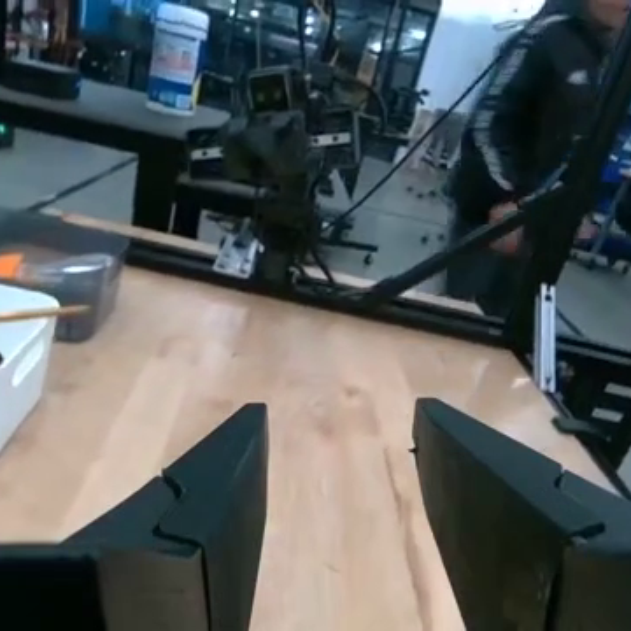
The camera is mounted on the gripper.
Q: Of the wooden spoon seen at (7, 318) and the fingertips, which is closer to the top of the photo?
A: The wooden spoon seen at (7, 318) is nearer the top of the photo than the fingertips.
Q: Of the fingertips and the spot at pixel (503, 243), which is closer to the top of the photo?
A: The spot at pixel (503, 243) is closer to the top edge than the fingertips.
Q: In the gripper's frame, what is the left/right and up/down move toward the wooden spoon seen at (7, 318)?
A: It's 0.222 m left and 0.090 m down.
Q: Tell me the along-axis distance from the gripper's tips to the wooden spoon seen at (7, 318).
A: 0.309 m along the approach axis.
